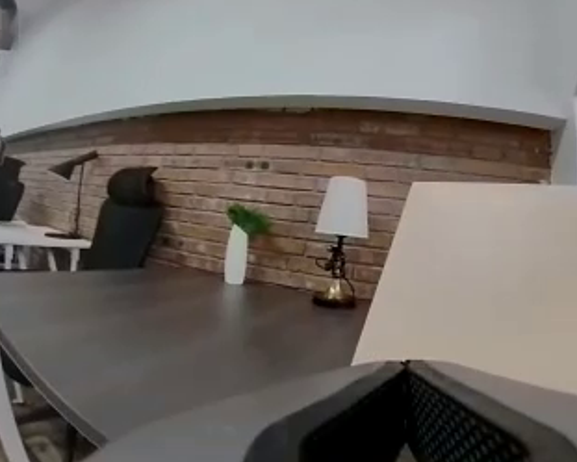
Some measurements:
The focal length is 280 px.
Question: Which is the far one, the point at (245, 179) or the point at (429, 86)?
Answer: The point at (245, 179)

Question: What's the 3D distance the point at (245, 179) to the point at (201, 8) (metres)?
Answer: 0.96 m

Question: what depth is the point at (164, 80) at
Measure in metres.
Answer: 1.32 m

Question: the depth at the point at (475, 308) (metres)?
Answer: 0.20 m

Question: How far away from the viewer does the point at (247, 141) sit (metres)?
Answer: 1.22 m

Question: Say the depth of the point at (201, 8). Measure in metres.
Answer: 1.29 m

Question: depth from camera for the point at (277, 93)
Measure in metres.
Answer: 1.01 m

